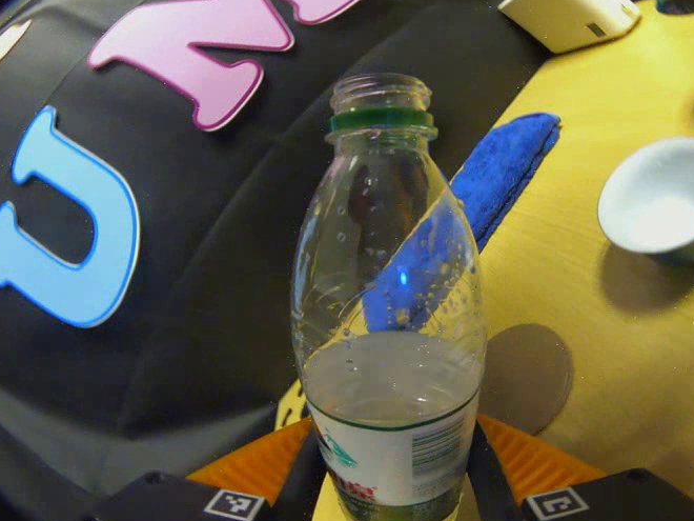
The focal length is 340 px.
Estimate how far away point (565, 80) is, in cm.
37.8
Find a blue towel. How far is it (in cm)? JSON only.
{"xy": [412, 280], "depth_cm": 8.4}
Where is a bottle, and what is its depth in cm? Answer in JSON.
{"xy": [389, 314], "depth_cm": 8.3}
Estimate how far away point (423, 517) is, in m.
0.096
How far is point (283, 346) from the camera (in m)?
0.498
